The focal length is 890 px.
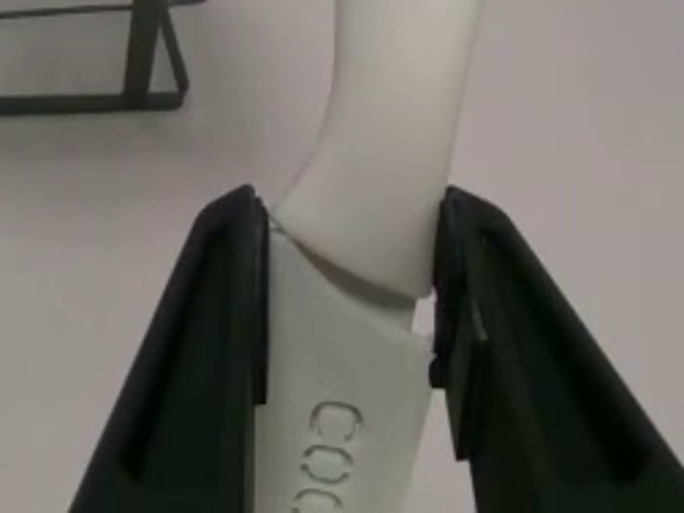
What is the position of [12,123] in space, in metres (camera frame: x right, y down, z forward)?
(-0.119, -0.048, 0.314)

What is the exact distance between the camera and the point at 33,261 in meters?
0.293

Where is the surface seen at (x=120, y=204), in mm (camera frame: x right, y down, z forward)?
(-79, -18, 314)

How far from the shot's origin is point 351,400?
12.0 centimetres

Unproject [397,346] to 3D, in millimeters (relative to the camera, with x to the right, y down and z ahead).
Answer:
(7, 12, 118)

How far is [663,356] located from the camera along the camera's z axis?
0.365m

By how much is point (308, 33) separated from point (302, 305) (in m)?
0.287

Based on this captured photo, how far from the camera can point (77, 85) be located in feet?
1.082

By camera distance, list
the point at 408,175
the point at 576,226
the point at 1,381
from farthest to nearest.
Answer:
the point at 576,226
the point at 1,381
the point at 408,175

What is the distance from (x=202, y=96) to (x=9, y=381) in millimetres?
135

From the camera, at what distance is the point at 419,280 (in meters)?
0.116

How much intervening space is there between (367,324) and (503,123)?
295mm

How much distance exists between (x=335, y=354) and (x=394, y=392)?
10 millimetres

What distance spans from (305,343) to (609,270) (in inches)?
11.20

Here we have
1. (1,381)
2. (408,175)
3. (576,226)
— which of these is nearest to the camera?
(408,175)

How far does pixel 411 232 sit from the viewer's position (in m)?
0.113

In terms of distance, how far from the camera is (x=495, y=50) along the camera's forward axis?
0.417m

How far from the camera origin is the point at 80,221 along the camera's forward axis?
30.6 centimetres

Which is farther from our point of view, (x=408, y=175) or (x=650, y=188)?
(x=650, y=188)

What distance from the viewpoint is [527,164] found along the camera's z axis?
1.277 ft

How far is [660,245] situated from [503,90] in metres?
0.096

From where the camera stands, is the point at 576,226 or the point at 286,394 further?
the point at 576,226
